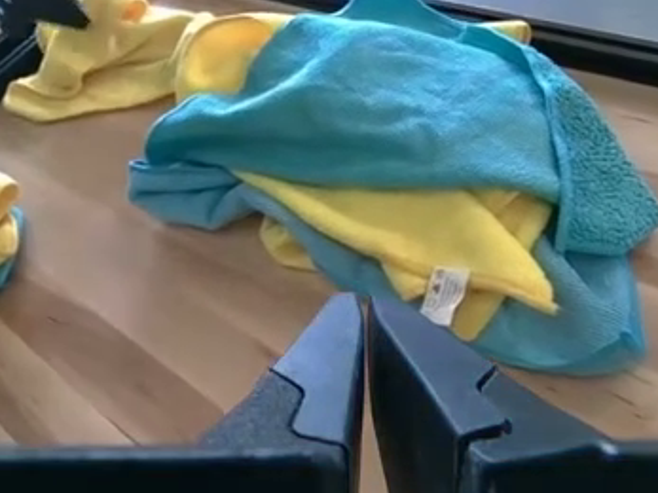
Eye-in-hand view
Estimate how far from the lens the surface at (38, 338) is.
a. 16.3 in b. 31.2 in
a

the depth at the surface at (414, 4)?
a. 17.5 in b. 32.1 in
a

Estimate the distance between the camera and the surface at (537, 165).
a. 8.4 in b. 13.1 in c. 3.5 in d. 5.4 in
b

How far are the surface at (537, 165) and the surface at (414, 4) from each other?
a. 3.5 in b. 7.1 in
b

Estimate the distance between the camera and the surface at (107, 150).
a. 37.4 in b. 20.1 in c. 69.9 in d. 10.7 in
b

